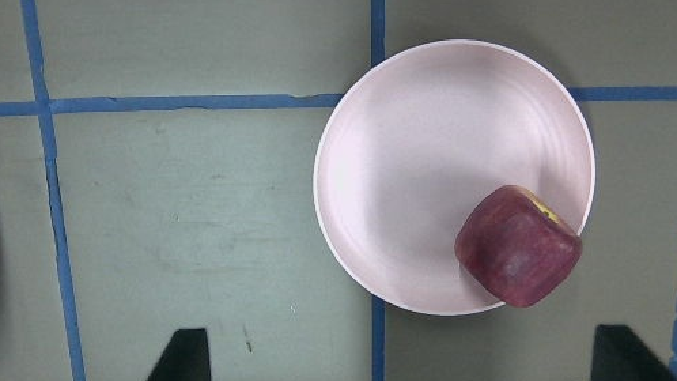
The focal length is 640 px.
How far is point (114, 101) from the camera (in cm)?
45.3
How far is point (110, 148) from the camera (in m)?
0.46
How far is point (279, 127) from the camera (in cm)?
45.9
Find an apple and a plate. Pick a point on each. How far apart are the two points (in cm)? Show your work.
Apple: at (515, 245), depth ≈ 40.5 cm
Plate: at (449, 121), depth ≈ 45.5 cm
Gap in the image plane ≈ 9.1 cm
Depth gap = 45.5 - 40.5 = 5.0 cm
Distance = √(gap in the image plane² + depth gap²) = √(9.1² + 5.0²) = 10.4 cm
